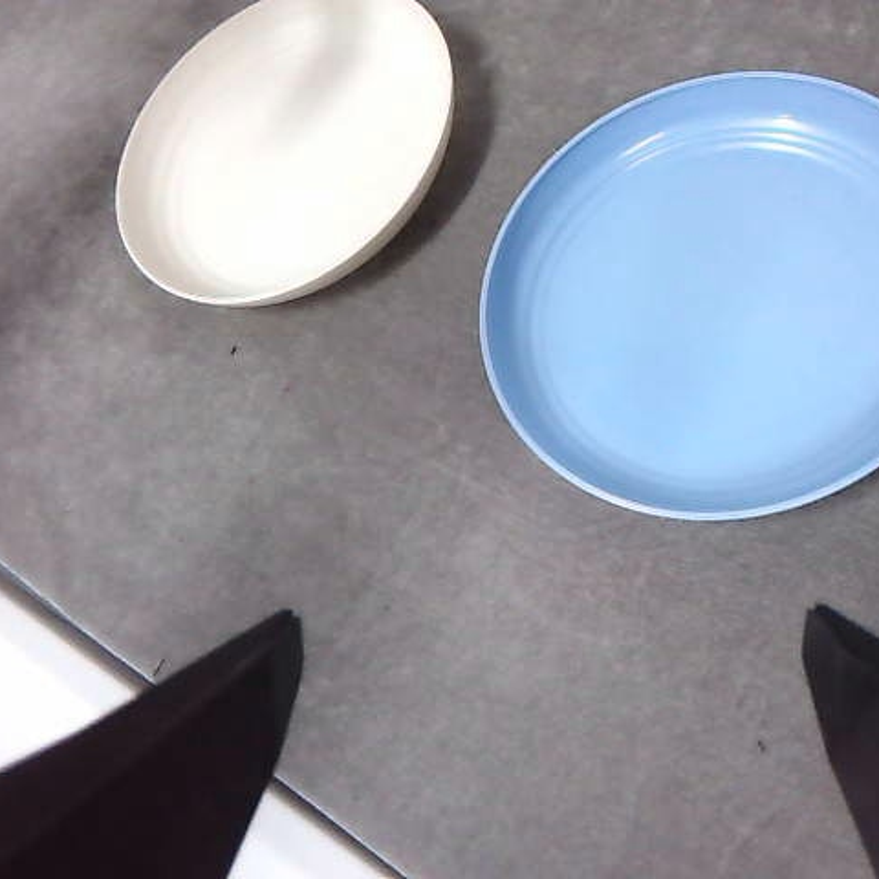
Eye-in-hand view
Moving forward 0.33 m along where it's aimed, does the hand stay short of the blue plate at <735, 288>?
a) No
b) Yes
a

What is the separation between the fingertips and the white plate at <284, 151>?
a) 0.774 m
b) 0.410 m
b

What left-right shift would put the TCP in line with the blue plate at <735, 288>?
a) 0.077 m to the right
b) 0.077 m to the left
a

